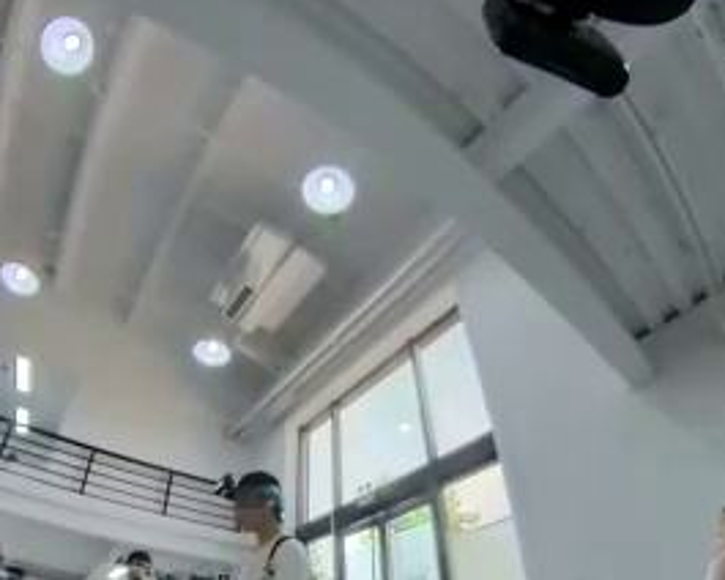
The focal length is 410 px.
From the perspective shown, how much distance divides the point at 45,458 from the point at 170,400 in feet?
6.812

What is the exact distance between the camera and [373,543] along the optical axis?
384.3 centimetres

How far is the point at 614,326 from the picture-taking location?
2208 mm

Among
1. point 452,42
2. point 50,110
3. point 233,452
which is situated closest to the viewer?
point 452,42

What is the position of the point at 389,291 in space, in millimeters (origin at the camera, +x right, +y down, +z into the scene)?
(319, 11, 4896)

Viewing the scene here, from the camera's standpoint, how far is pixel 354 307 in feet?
17.144

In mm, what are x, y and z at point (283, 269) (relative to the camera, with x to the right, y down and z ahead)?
(-961, -269, 5102)

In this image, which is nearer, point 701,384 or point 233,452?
point 701,384

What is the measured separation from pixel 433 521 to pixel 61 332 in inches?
227.94

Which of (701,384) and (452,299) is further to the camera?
(452,299)

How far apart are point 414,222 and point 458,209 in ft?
12.201

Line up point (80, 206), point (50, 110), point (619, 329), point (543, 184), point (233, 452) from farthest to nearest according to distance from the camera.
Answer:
point (233, 452)
point (80, 206)
point (50, 110)
point (619, 329)
point (543, 184)

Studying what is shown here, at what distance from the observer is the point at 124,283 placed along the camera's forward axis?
5.893 metres

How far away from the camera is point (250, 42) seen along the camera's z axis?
122.7 cm

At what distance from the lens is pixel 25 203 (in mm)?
5059

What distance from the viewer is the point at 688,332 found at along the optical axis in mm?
2490

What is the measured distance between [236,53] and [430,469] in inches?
145.23

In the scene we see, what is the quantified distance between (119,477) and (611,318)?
19.070 ft

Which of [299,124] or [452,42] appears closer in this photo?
[452,42]

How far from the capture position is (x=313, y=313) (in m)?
6.136

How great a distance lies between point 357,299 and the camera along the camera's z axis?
5.455 meters

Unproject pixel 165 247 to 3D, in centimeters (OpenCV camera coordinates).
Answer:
(-268.8, -68.2, 547.8)

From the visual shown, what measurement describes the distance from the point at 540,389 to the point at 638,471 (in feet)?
3.341
